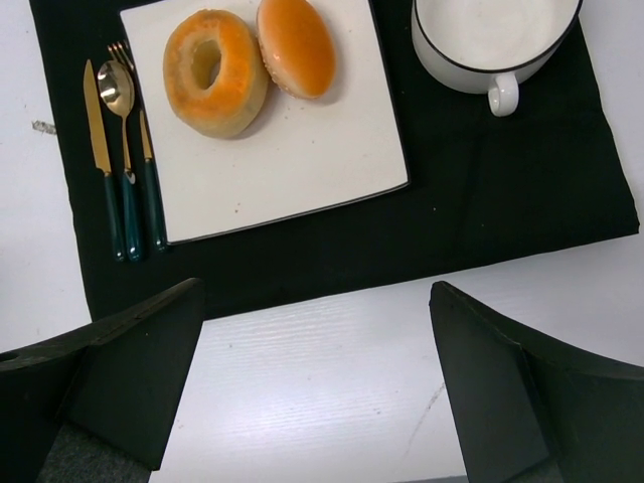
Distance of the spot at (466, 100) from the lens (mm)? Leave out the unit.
304
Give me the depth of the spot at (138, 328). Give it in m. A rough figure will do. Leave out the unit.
0.10
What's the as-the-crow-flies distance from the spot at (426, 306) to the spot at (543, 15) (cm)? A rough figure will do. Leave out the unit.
23
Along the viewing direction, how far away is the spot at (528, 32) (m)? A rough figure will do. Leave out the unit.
0.28
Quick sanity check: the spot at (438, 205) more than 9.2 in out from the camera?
Yes.
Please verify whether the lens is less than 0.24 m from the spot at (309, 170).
No.
